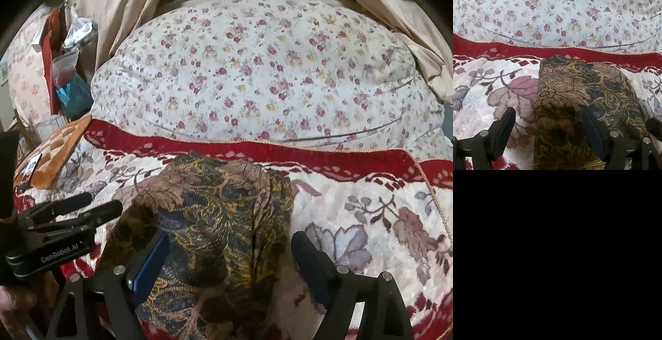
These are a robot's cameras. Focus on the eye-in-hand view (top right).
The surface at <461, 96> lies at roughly 20.9 centimetres from the camera.
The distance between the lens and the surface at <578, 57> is 40.5 centimetres.
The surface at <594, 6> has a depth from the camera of 43.5 centimetres.
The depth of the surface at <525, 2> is 39.6 centimetres.
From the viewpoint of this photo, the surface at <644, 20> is 48.4 centimetres away.
